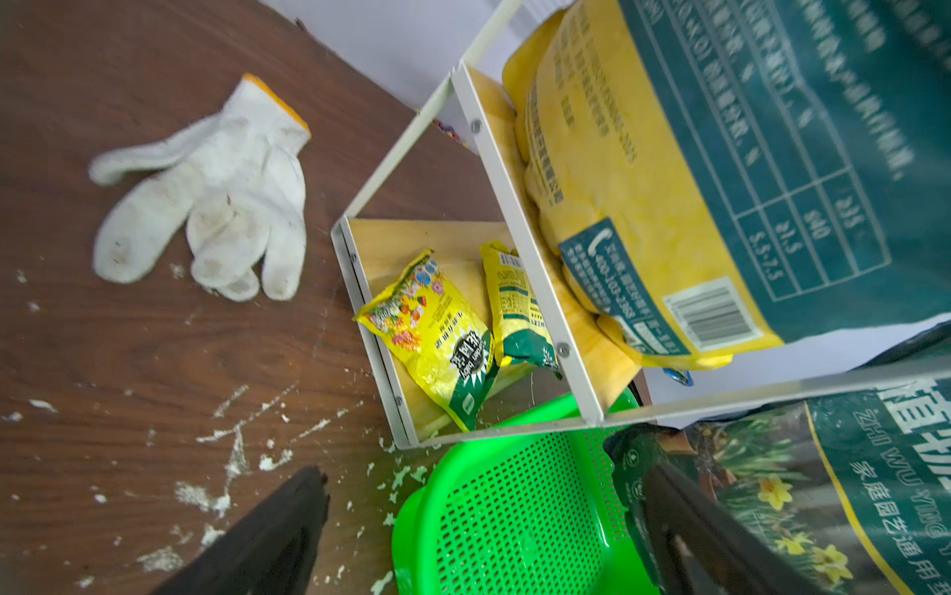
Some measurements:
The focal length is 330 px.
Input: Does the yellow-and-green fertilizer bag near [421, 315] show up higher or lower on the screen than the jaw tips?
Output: higher
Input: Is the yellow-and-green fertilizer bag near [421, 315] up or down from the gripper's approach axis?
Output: down
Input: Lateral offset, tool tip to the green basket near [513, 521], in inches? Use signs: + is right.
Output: 1.4
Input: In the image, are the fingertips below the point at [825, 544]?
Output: no
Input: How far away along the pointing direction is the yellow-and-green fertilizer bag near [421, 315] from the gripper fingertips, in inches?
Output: 7.5
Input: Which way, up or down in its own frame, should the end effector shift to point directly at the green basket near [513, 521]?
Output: down
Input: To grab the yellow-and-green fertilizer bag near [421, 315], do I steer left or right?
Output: left
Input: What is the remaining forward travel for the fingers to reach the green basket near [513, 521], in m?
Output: 0.149
